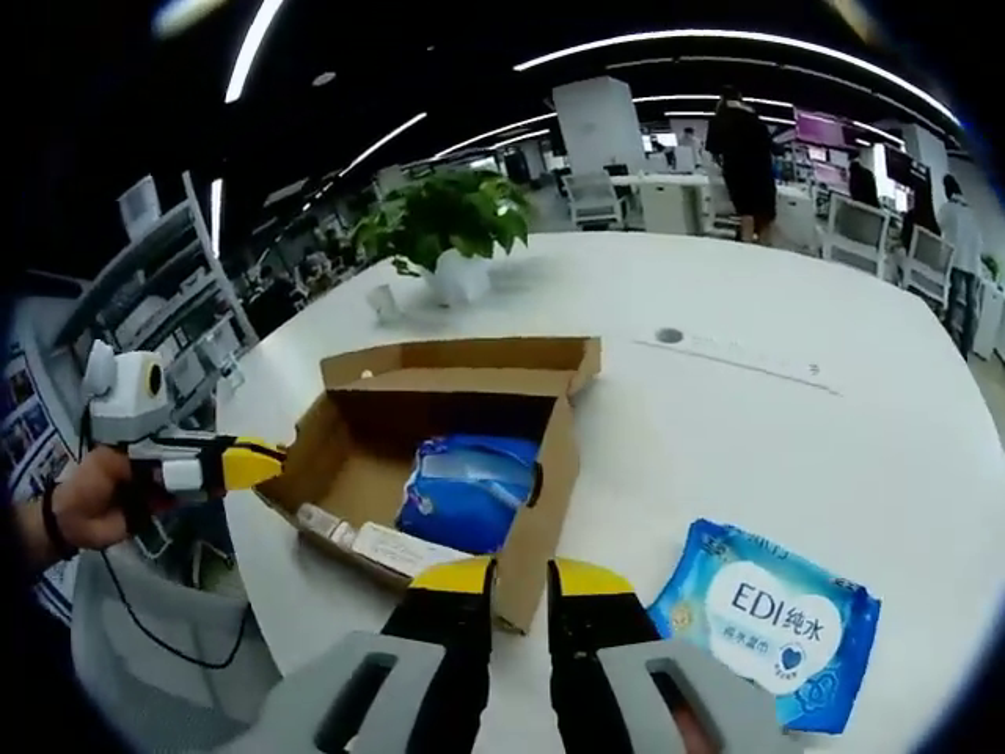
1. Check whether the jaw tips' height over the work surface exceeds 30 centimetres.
No.
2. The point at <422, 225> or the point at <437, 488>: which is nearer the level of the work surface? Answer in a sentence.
The point at <437, 488> is lower.
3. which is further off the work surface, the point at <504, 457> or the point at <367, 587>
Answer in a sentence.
The point at <504, 457> is higher.
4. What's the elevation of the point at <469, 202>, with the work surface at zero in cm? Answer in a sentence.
It's 21.4 centimetres up.
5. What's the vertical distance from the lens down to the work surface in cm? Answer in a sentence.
It's 24.3 centimetres up.
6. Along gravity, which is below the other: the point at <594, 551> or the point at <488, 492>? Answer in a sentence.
It's the point at <594, 551>.
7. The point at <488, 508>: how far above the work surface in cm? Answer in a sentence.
It's 5.5 centimetres up.
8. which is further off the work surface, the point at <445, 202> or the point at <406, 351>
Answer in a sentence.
It's the point at <445, 202>.
